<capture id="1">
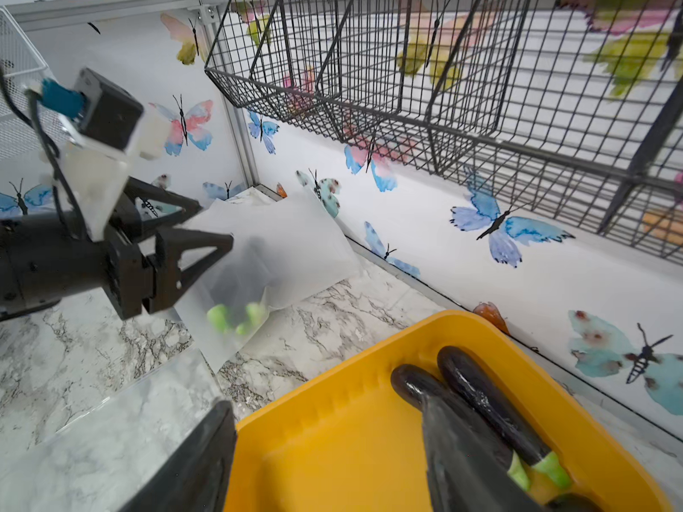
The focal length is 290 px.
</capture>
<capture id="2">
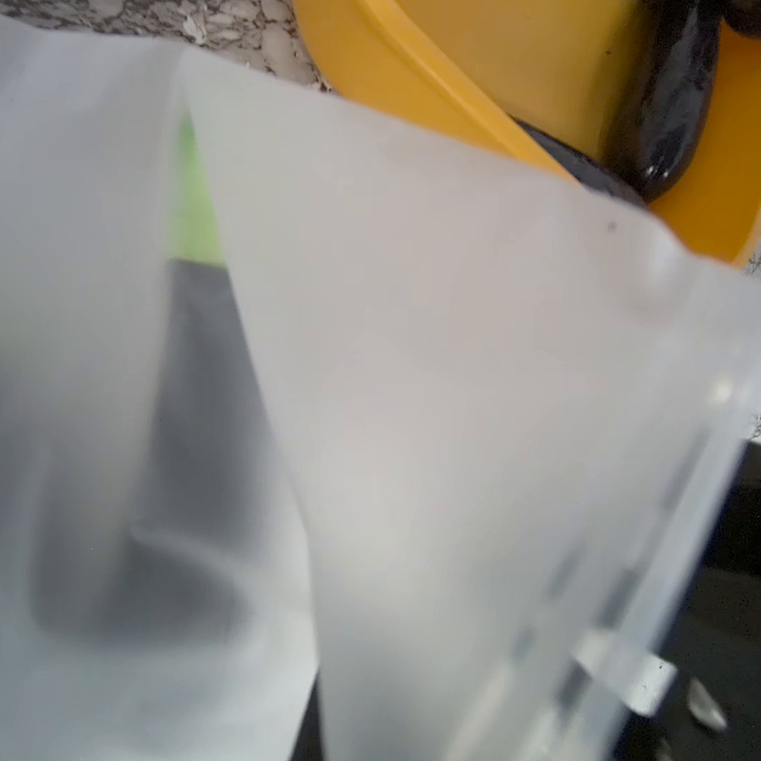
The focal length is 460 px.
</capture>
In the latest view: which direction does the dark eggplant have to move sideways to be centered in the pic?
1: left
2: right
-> 1
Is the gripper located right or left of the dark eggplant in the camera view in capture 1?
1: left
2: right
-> 1
